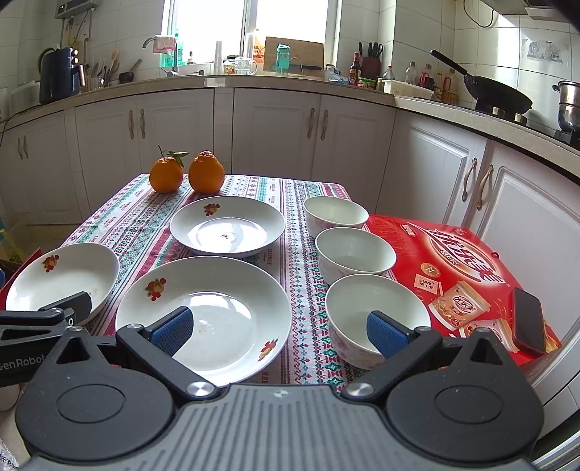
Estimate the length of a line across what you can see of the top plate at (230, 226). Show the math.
Real span ~ 18.1 cm
Opposite edges: (170, 221), (283, 231)
Span in pixels = sqrt((283 - 170)**2 + (231 - 221)**2) = 113 px
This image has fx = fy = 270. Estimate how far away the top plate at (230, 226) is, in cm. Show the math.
Distance = focal length * real span / span in pixels = 270 * 18.1 / 113 = 43.2 cm
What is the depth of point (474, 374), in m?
0.053
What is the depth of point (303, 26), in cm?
127.8
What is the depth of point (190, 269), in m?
0.320
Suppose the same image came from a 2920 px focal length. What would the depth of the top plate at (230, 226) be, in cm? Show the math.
Distance = focal length * real span / span in pixels = 2920 * 18.1 / 113 = 467.7 cm
